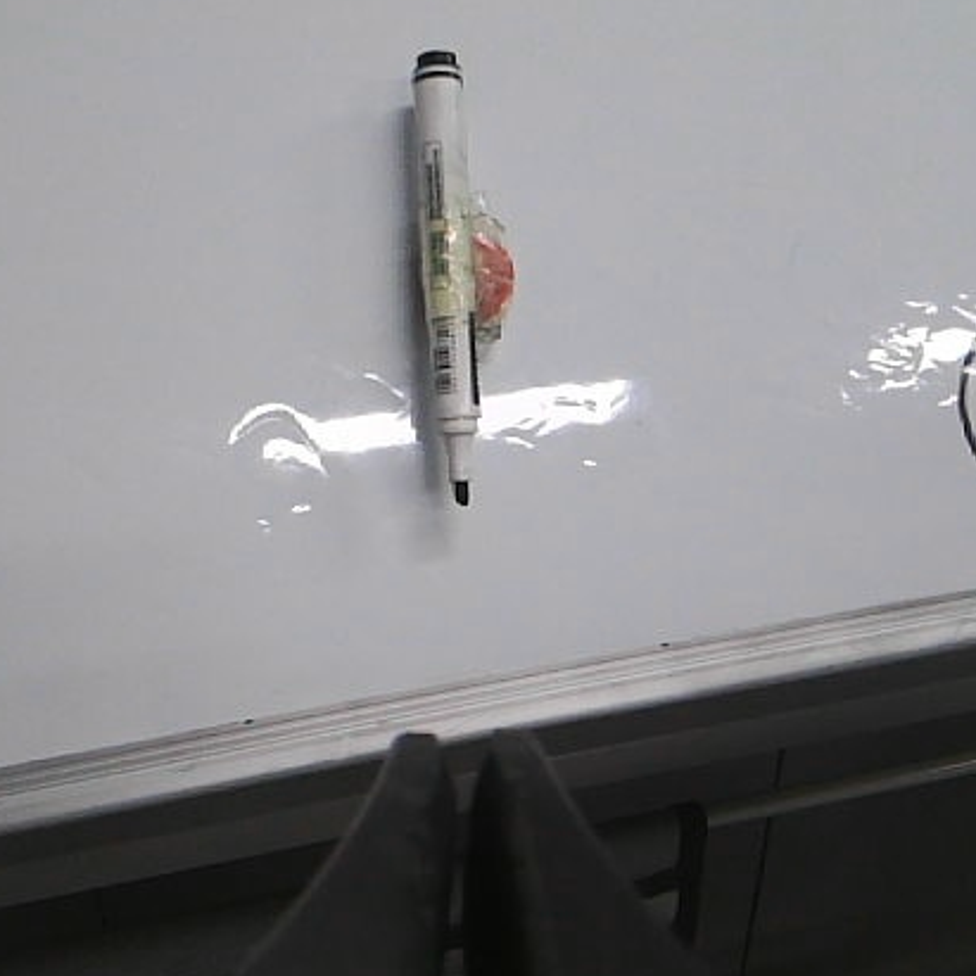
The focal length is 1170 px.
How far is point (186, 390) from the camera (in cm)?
35.2
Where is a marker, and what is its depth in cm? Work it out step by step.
Location: (440, 79)
Edge pixels: (437, 50), (457, 501)
Span in pixels = √((457 - 437)² + (501 - 50)²) = 451 px
Actual span ≈ 13.3 cm
Distance from the camera = focal length · actual span / span in pixels = 1170 · 13.3 / 451 = 34.5 cm
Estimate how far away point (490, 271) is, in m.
0.355
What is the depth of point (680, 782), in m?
0.451
